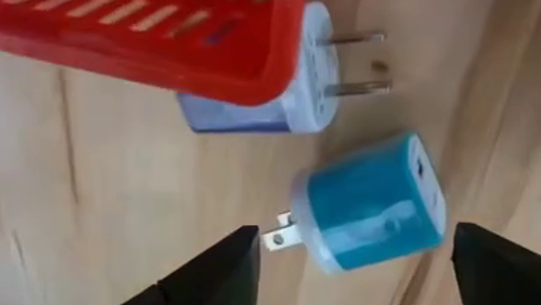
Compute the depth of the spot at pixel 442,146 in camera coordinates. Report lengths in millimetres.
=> About 134 mm.
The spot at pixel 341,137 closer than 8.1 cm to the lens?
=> No.
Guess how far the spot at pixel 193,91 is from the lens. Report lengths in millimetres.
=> About 92 mm.
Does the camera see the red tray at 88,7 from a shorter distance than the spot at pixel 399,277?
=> Yes.
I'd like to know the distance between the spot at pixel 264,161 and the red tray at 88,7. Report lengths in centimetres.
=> About 7.3 cm.
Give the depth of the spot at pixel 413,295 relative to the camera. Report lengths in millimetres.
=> About 164 mm.
